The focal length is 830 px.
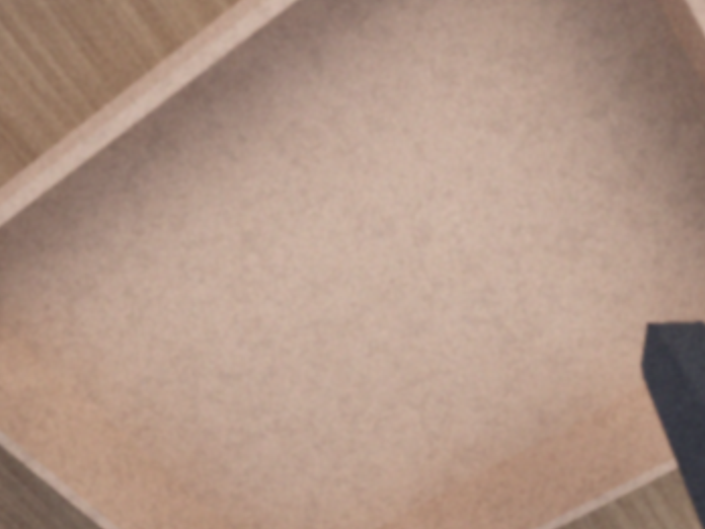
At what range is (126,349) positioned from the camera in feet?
0.514

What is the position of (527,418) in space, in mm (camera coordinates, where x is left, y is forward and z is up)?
(-34, 164, -30)

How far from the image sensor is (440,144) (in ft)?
0.446

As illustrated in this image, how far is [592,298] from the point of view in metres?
0.150

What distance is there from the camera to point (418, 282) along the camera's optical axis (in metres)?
0.149

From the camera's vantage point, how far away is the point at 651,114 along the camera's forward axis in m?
0.133

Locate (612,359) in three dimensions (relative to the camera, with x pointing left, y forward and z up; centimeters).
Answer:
(-4.9, 15.7, -1.8)

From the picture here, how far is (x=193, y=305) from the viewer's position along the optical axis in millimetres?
152

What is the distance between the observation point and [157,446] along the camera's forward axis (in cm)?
16.8

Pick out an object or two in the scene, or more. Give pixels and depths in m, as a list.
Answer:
- tray (394,244): 0.145 m

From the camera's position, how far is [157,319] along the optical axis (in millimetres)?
153
